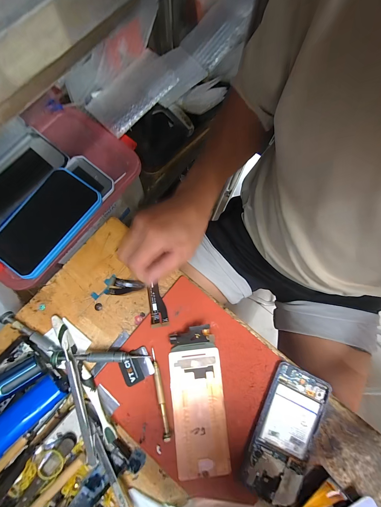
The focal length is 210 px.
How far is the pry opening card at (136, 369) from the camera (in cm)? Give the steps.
Edge pixels: (121, 373), (151, 359)
Real size across the line of sight ≈ 4.5 cm
Size in pixels = √((151 - 121)² + (373 - 359)²) = 33 px
Distance = focal length × real size / size in pixels = 210 × 4.5 / 33 = 28.6 cm
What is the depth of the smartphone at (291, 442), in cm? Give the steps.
Edge pixels: (305, 371), (262, 499)
Real size across the line of sight ≈ 17.7 cm
Size in pixels = √((305 - 262)² + (499 - 371)²) = 135 px
Distance = focal length × real size / size in pixels = 210 × 17.7 / 135 = 27.5 cm
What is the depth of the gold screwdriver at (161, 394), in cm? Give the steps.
Edge pixels: (152, 347), (167, 442)
Real size across the line of sight ≈ 12.9 cm
Size in pixels = √((167 - 152)² + (442 - 347)²) = 96 px
Distance = focal length × real size / size in pixels = 210 × 12.9 / 96 = 28.2 cm
